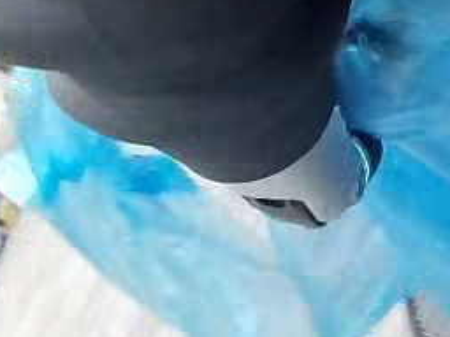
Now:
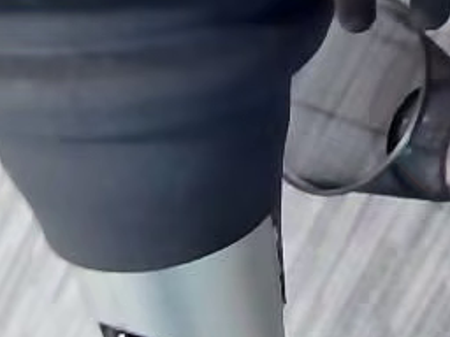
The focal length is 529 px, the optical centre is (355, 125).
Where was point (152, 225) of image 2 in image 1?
on the gripper
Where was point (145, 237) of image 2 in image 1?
on the gripper
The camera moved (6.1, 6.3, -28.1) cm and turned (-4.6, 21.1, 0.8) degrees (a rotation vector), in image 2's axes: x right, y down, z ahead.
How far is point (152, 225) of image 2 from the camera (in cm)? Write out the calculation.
In image 1: it moves with the camera, so can't triangulate
Depth ≈ 5.6 cm
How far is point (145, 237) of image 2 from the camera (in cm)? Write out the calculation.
In image 1: it moves with the camera, so can't triangulate
Depth ≈ 5.6 cm
